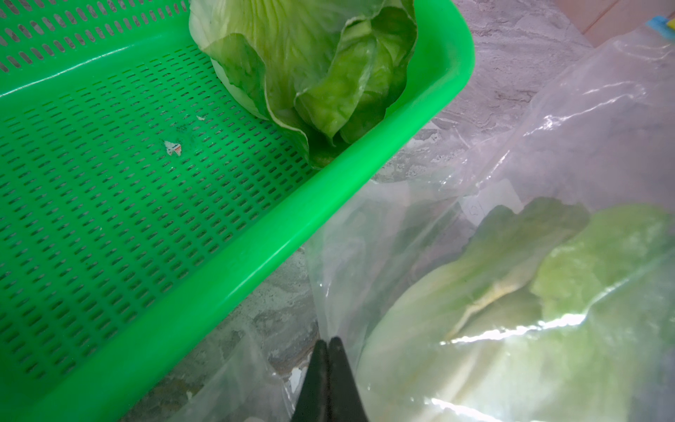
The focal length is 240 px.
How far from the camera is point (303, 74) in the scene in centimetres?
12.2

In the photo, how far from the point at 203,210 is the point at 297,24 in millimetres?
129

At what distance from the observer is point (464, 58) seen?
0.144 m

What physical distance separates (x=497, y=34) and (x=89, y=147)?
19.57 inches

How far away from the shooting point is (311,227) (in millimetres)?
88

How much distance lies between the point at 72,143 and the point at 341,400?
0.238 metres

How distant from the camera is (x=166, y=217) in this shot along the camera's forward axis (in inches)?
6.54

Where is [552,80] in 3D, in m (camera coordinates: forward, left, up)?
(0.331, -0.311, 0.178)

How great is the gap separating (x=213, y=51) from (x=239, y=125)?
5.2 centimetres

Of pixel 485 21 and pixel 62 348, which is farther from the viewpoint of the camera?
pixel 485 21

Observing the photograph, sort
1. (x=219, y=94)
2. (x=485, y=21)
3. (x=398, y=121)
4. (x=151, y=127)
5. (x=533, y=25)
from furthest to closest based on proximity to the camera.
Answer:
(x=533, y=25) → (x=485, y=21) → (x=219, y=94) → (x=151, y=127) → (x=398, y=121)

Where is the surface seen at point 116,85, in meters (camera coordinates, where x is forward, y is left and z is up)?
(0.192, 0.175, 0.100)

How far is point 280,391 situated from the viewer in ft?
0.485

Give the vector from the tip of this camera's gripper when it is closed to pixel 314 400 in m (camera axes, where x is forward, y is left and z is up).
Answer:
(-0.030, 0.005, 0.003)

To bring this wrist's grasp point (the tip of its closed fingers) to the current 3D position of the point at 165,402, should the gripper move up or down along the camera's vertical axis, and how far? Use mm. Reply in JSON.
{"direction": "down", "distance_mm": 50}

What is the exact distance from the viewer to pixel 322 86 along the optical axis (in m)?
0.133

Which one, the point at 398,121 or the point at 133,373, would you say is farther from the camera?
the point at 398,121

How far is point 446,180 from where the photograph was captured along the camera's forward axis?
23.1 centimetres

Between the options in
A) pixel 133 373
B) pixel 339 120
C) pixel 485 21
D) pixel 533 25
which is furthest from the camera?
pixel 533 25

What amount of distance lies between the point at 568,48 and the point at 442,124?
321 millimetres

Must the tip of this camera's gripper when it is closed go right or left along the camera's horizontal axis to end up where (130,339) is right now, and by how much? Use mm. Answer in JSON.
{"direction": "left", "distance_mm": 57}

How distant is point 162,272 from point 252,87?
4.93 inches

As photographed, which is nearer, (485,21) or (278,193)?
(278,193)

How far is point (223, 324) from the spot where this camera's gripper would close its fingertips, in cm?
9.3

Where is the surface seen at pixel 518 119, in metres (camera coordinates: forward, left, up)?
(0.286, -0.226, 0.109)

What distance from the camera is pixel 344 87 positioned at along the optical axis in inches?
5.23

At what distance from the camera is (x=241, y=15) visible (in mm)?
143
